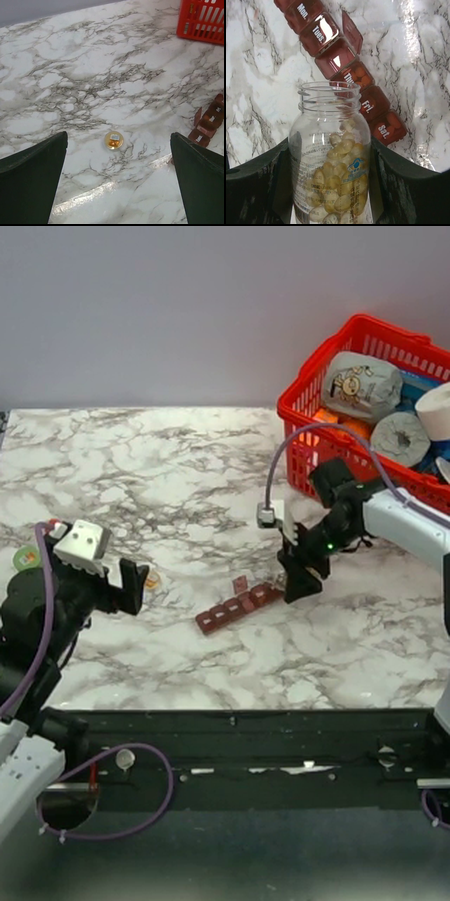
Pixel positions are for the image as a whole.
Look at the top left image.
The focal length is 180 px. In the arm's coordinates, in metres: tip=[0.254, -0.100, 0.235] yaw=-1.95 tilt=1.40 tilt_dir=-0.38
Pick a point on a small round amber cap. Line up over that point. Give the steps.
Small round amber cap: at (114, 140)
Going straight down, the gripper lands at: (121, 183)
Gap right in the image ~ -0.015 m
Gap up in the image ~ 0.079 m
Image right, in the arm's axes = (cos(yaw), sin(yaw)) = (cos(-1.95), sin(-1.95)) = (-0.370, -0.929)
Image up, in the arm's axes = (-sin(yaw), cos(yaw)) = (0.929, -0.370)
Move = gap right * image right + gap up * image up = -0.015 * (-0.370, -0.929) + 0.079 * (0.929, -0.370) = (0.079, -0.015) m
New position = tip + move = (0.254, -0.100) + (0.079, -0.015) = (0.333, -0.115) m
Distance to move = sqrt(0.079**2 + (-0.015)**2) = 0.080 m
Lined up already (within 0.02 m)? 0.080 >= 0.02, so no
